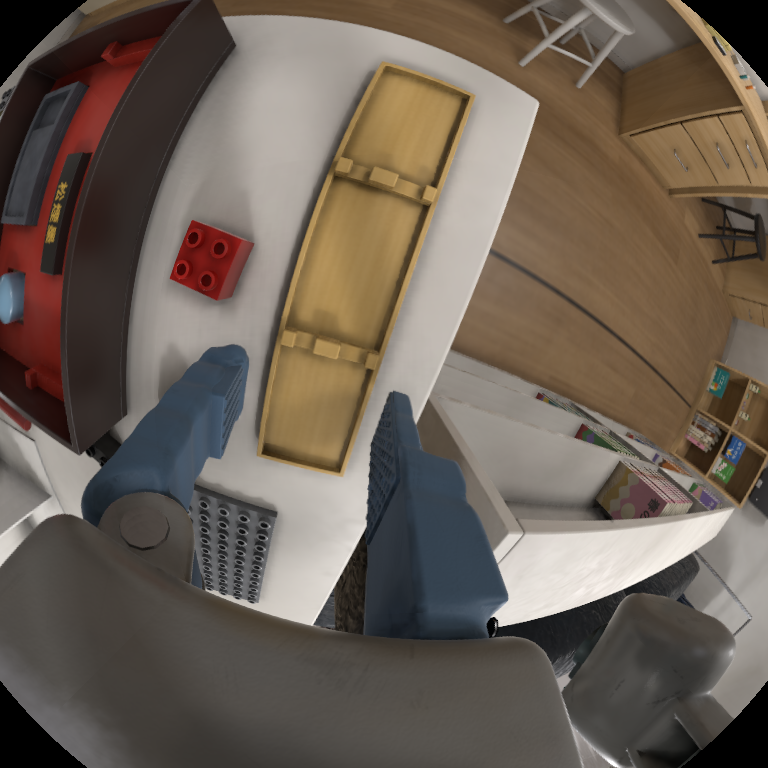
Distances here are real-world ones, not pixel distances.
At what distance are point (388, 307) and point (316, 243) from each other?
50mm

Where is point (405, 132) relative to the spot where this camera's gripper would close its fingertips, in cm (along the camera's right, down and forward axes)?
(1.4, -14.8, -3.1)

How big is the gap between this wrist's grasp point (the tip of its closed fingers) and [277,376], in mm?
60

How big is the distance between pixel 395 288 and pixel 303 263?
0.05m

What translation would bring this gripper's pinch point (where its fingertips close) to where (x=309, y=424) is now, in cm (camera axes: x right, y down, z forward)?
(-4.1, 0.7, 2.2)

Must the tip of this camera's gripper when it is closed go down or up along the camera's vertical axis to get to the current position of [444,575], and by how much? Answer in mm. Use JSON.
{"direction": "down", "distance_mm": 18}

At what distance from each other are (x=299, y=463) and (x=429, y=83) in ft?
0.79

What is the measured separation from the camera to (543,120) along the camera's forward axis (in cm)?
66.5

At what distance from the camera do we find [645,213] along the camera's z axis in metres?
0.81

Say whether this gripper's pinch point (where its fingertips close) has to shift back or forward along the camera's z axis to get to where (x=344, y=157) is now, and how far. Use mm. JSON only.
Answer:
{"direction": "back", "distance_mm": 28}

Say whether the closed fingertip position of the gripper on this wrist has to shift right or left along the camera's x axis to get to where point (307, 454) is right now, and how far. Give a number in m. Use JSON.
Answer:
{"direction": "left", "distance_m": 0.045}

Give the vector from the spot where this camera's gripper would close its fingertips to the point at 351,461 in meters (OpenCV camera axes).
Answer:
(-0.018, 0.033, 0.039)

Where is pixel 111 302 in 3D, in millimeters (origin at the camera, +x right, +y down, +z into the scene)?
(-150, -45, 107)

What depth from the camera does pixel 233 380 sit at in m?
0.10

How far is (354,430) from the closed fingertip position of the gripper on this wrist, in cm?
2.7

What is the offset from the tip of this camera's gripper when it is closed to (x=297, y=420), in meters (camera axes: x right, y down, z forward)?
(-0.048, 0.004, 0.020)

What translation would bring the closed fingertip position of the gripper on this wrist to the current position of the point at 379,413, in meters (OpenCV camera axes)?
(0.000, 0.001, 0.029)

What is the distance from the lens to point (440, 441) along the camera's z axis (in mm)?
293

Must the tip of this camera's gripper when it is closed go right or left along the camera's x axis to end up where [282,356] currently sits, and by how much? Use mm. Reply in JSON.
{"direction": "left", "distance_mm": 52}

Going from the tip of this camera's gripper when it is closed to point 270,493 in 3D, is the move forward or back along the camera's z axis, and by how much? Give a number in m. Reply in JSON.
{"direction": "forward", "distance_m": 0.042}
